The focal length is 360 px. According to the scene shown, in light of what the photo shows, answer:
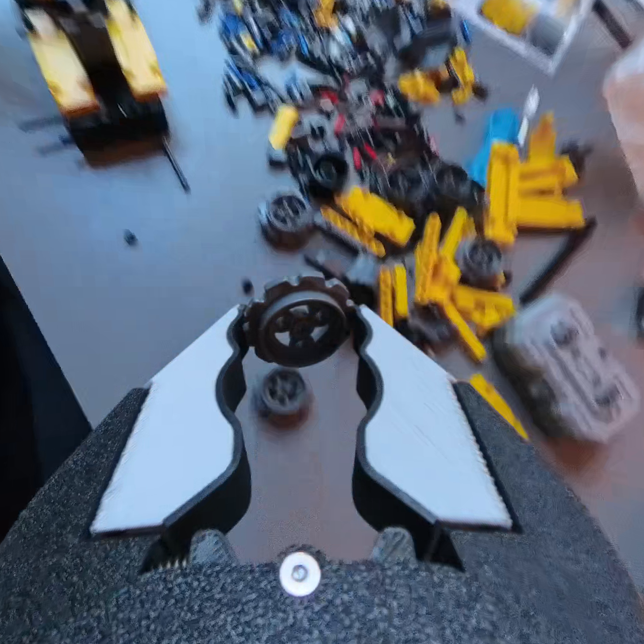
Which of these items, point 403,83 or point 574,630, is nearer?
point 574,630

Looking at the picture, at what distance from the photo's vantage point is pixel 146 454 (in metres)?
0.070

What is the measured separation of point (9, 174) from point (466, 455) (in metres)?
0.323

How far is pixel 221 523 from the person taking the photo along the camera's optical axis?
0.067m

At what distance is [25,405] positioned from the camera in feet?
0.918

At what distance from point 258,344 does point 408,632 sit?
0.310 ft

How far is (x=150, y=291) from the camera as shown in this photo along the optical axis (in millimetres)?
241

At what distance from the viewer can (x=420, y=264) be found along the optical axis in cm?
27.4

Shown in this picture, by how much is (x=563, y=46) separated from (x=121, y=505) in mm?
511

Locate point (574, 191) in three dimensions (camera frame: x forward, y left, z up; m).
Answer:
(0.337, -0.222, 0.112)

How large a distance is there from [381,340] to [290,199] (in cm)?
18.5

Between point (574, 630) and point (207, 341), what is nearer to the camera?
point (574, 630)

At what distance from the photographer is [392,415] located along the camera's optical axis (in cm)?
8.4

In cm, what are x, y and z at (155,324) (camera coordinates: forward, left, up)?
(23.6, 11.4, -0.3)

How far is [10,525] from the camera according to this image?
0.903ft

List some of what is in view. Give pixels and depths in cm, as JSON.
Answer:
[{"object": "grey battery box", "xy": [563, 376], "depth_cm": 25.0}, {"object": "dark toothed wheel", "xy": [299, 328], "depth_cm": 12.5}, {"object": "yellow-black vehicle build", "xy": [94, 59], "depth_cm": 23.5}, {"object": "smaller wheel", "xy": [282, 391], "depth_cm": 23.2}]

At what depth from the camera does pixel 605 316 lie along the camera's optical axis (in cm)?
31.0

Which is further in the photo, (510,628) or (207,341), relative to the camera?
(207,341)
